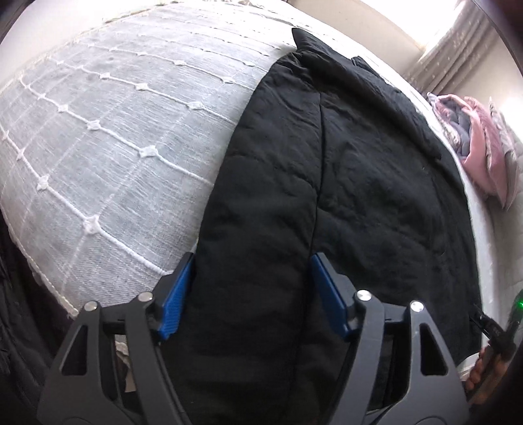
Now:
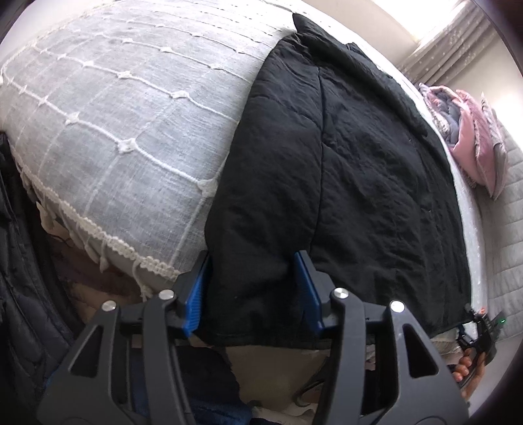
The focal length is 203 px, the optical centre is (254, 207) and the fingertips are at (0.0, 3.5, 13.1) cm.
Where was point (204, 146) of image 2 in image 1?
[172, 224]
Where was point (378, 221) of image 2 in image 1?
[380, 292]
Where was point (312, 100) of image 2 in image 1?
[309, 146]
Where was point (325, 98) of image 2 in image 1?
[325, 140]
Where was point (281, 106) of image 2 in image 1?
[266, 165]
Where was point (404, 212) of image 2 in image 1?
[413, 273]
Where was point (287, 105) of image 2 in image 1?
[273, 162]
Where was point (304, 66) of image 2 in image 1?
[303, 94]
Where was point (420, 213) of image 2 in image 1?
[432, 261]
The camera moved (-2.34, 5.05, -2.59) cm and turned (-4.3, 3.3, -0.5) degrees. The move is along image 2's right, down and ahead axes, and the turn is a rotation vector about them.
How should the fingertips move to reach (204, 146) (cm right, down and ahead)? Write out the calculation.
Match in image 1: (172, 224)
Lens distortion: too large to triangulate
Depth ≈ 15.2 cm
Right of the camera ≈ -4.0 cm
Down from the camera ≈ -4.8 cm
Offset = (right, down, depth) - fingertips = (-4.0, -4.8, 15.2) - (0.0, 3.5, 13.1) = (-4.0, -8.3, 2.1) cm
Between the fingers? no
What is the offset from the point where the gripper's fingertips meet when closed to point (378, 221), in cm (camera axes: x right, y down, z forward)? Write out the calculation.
Match in image 1: (380, 292)
Lens distortion: too large to triangulate
Depth ≈ 17.2 cm
Right of the camera ≈ 12.1 cm
Down from the camera ≈ 1.3 cm
Offset = (right, down, depth) - fingertips = (12.1, 1.3, 17.2) - (0.0, 3.5, 13.1) = (12.1, -2.2, 4.1) cm
Between the fingers? no
